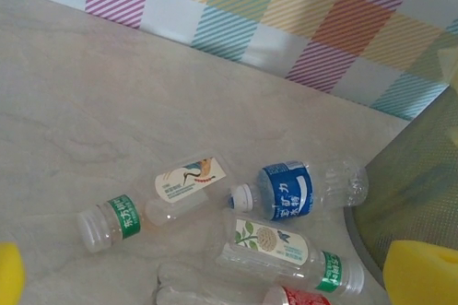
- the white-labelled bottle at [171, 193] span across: 53 mm
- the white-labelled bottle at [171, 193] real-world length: 156 mm
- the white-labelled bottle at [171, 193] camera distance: 351 mm
